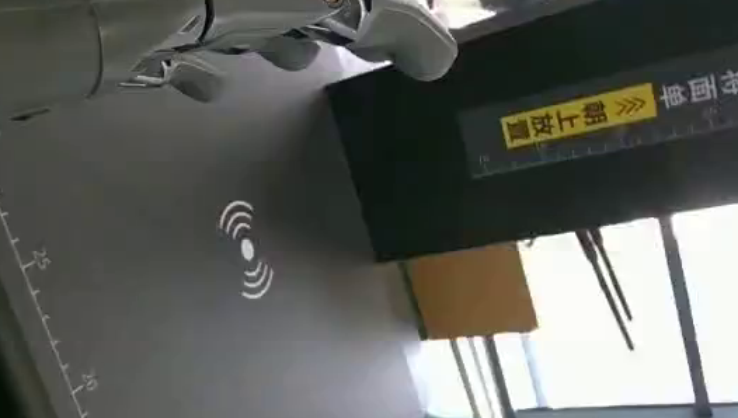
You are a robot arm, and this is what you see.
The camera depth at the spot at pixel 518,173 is 38.5 centimeters.
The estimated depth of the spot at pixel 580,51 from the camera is 35.8 centimeters.
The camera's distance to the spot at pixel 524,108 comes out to 37.4 centimeters.
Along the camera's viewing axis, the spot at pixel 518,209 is 39.1 centimeters out.
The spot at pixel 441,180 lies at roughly 39.9 centimeters from the camera.
